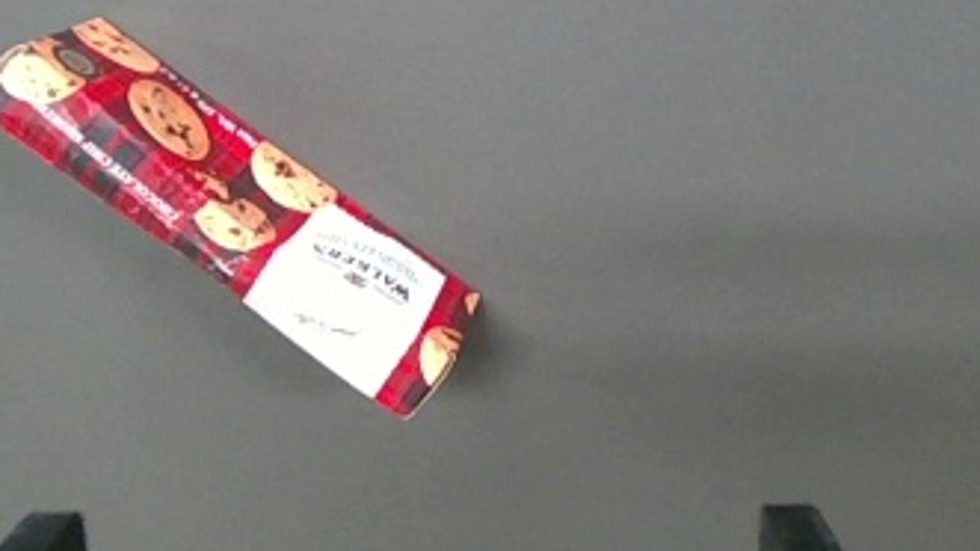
[INFO] real length of the cookie packet at pixel (87, 99): 23.3 centimetres
[INFO] the cookie packet at pixel (87, 99) depth value: 49.2 centimetres
